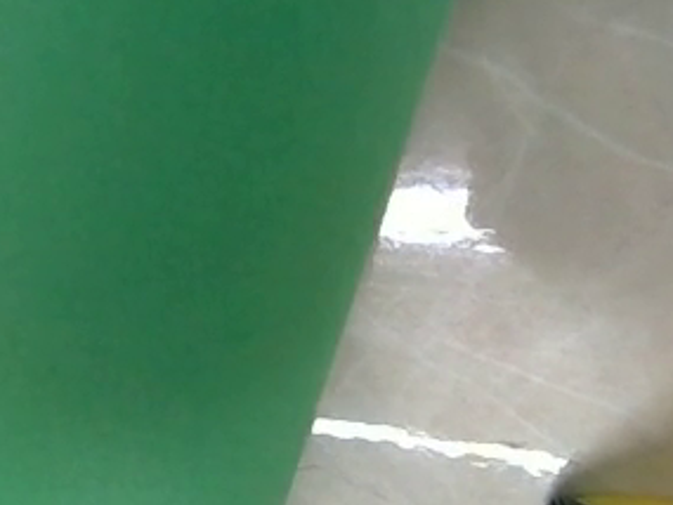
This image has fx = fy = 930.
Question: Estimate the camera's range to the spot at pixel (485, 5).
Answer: approx. 2.6 in

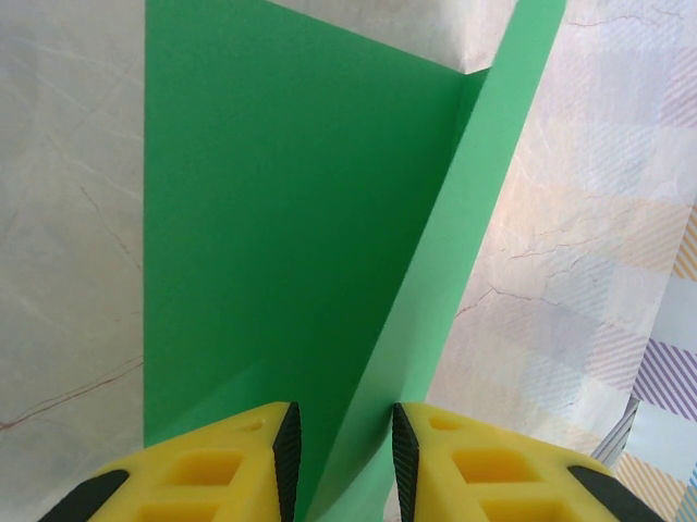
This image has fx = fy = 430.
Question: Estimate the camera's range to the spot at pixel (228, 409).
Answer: approx. 4.2 in

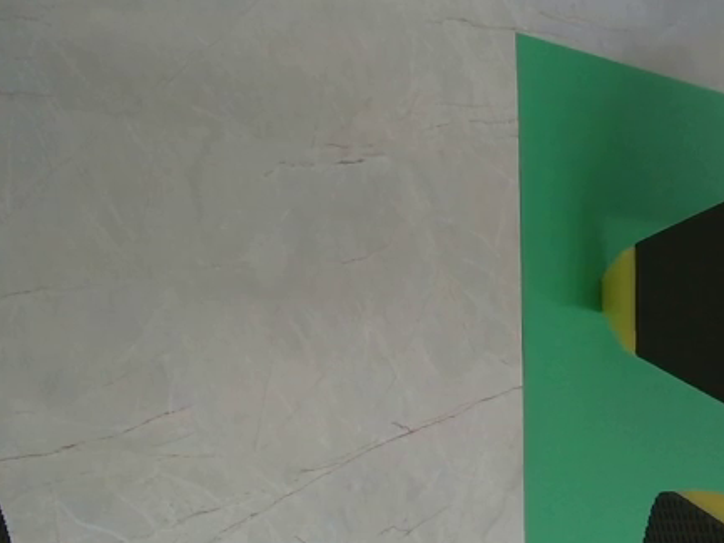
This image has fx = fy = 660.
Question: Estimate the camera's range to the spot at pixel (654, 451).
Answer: approx. 10.6 in

